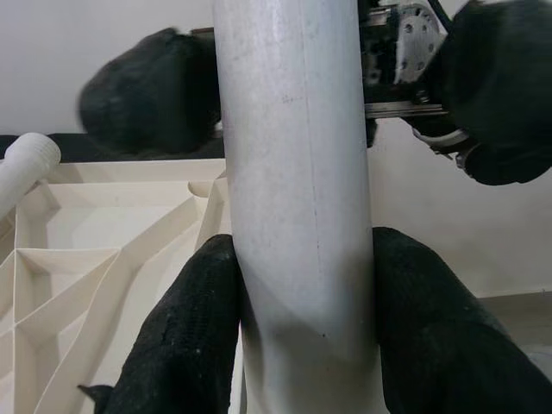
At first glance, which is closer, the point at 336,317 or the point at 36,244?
the point at 336,317

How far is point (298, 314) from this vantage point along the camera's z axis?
0.250ft

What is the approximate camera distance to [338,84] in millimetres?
73

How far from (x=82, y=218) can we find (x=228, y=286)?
0.413m

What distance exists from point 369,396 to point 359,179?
0.166 ft

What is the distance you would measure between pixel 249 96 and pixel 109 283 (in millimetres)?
303

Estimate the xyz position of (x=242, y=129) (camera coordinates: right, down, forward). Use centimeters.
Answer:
(-0.8, -1.6, 7.4)

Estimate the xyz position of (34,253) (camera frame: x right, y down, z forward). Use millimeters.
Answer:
(-242, 46, 348)

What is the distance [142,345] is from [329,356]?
0.039m

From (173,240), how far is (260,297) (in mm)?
326

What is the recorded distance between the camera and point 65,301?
31.3 centimetres

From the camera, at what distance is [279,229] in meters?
0.074

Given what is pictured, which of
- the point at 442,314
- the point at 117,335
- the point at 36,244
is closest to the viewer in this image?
the point at 442,314

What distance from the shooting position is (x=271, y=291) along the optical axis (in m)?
0.078

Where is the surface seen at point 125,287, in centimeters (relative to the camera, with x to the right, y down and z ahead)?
(-14.2, 7.5, 32.5)

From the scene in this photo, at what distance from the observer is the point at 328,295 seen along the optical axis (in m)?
0.075

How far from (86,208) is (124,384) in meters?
0.441

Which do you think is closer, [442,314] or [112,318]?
[442,314]

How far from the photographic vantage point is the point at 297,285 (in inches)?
2.96

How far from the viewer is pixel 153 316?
0.067 m

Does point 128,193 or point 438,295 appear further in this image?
point 128,193

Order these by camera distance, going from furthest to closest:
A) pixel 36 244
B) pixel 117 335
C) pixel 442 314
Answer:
pixel 36 244 → pixel 117 335 → pixel 442 314

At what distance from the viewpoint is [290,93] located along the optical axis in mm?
70
